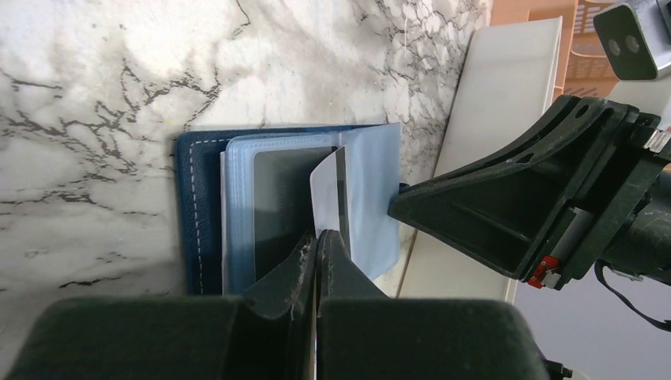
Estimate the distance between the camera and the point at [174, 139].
4.1 inches.

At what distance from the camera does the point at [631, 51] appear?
6.9 inches.

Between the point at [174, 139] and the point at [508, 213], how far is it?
6.6 inches.

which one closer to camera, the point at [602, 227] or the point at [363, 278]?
The point at [363, 278].

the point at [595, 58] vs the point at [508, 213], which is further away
The point at [595, 58].

